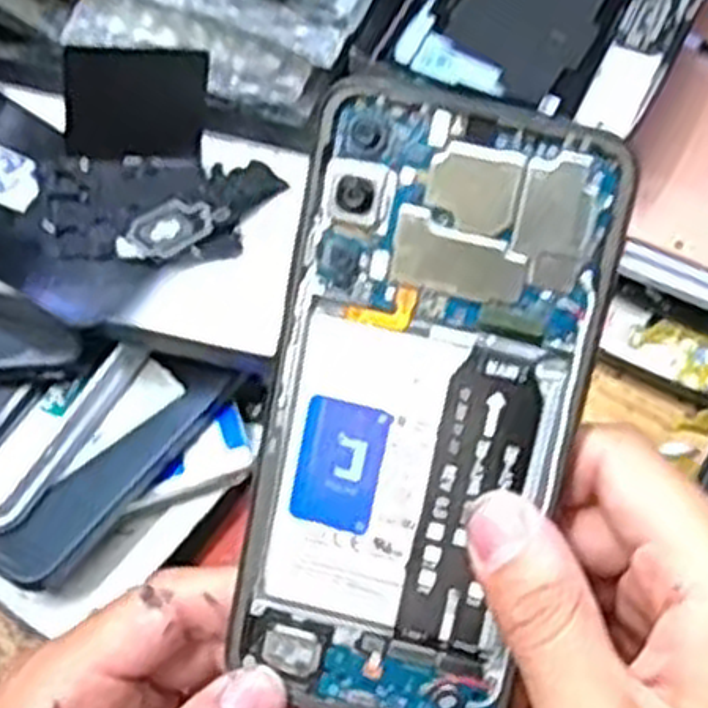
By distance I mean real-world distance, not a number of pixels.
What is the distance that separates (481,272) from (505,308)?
0.034 feet

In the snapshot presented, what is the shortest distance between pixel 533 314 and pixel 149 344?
0.182 metres

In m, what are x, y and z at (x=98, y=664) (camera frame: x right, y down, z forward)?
(-0.066, 0.081, 0.291)

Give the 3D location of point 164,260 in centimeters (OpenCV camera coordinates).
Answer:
(-6.7, -3.3, 41.0)

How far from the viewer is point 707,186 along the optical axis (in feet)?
1.387

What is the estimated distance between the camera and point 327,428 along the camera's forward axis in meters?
0.280

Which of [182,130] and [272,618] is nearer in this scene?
[272,618]

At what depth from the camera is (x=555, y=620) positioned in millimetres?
250

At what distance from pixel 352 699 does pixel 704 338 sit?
22.7 cm

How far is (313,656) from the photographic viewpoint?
11.45 inches

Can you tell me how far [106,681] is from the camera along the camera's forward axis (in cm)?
29.3

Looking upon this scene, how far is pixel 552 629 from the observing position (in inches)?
9.82

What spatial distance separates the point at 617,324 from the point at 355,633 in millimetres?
206

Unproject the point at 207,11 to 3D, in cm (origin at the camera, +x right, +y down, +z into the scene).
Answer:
(-5.0, -11.8, 40.1)

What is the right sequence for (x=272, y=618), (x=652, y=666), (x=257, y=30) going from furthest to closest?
1. (x=257, y=30)
2. (x=272, y=618)
3. (x=652, y=666)

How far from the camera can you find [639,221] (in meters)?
0.415

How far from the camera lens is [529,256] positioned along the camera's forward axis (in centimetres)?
26.5

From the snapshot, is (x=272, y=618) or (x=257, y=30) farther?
(x=257, y=30)

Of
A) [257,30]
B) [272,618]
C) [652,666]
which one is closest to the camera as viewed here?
[652,666]

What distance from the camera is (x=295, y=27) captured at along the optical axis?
1.320 ft

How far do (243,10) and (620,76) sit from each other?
0.140 m
